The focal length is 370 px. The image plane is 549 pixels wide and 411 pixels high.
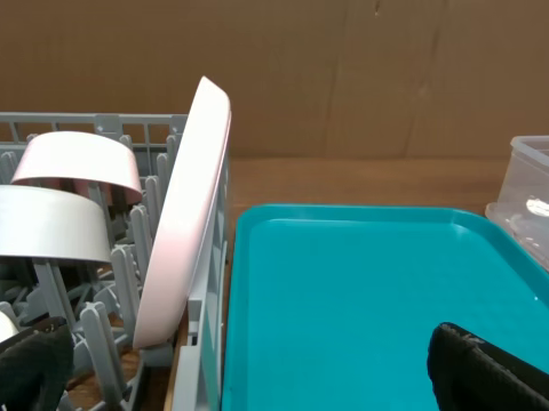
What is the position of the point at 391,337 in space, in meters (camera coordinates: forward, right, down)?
(0.308, 0.095, 0.108)

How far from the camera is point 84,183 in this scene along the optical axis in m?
0.309

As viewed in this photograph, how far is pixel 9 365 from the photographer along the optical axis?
0.068m

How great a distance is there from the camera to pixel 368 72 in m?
0.570

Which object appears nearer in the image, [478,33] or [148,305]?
[148,305]

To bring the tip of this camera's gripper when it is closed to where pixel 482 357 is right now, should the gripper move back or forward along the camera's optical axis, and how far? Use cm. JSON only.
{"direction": "back", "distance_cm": 1.7}

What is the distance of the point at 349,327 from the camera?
31.4cm

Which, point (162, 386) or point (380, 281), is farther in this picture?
point (380, 281)

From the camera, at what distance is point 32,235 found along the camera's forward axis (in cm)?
22.0

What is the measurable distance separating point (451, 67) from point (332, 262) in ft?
1.286

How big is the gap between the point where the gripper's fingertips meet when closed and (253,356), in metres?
0.204

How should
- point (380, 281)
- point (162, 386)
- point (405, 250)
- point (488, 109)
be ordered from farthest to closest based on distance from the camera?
1. point (488, 109)
2. point (405, 250)
3. point (380, 281)
4. point (162, 386)

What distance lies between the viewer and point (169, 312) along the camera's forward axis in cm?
18.7

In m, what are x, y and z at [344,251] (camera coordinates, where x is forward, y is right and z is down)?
(0.404, 0.075, 0.050)

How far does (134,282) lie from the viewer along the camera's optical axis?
0.829 ft

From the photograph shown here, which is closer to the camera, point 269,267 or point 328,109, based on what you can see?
point 269,267

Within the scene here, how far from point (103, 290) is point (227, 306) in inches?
4.03

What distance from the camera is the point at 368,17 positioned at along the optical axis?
20.81 inches

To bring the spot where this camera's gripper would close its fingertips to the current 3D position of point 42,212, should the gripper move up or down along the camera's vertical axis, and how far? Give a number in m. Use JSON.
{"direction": "up", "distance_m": 0.029}

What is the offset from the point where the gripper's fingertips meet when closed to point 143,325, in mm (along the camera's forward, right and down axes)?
(96, -62, 29)

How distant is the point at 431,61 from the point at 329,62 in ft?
0.512

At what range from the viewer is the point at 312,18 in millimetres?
521

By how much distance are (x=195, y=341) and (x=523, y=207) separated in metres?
0.412

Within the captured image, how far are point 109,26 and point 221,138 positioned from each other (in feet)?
1.400

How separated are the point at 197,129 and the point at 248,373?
0.602 feet

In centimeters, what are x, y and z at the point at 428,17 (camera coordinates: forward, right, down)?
(53.8, 21.7, -26.7)

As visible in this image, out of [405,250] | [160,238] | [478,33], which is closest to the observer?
[160,238]
